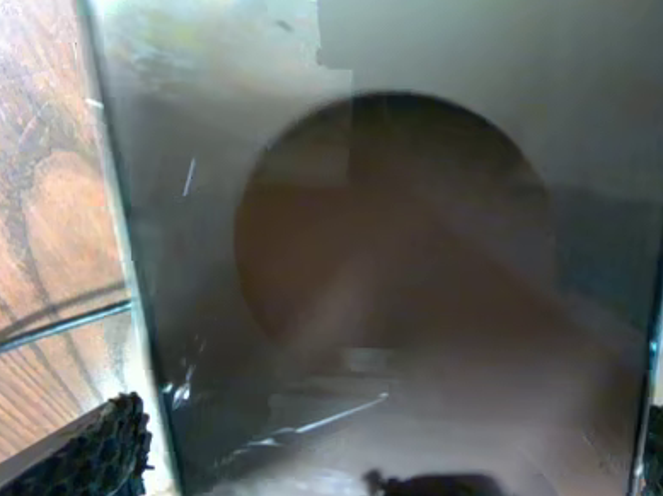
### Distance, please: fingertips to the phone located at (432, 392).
~1.2 cm

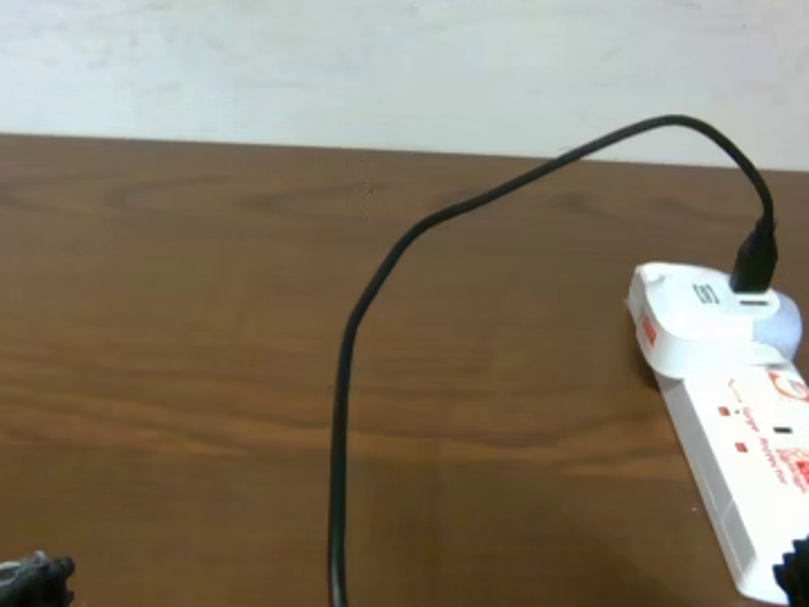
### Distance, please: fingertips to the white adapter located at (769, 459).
~23.7 cm

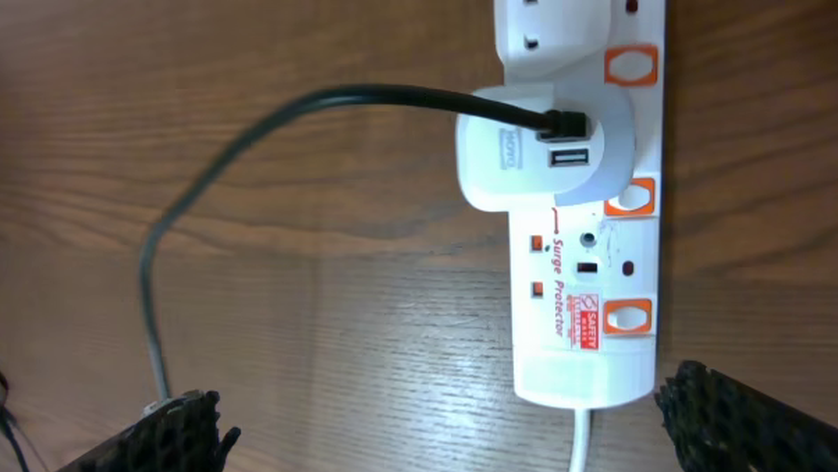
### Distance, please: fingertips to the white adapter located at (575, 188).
~11.2 cm

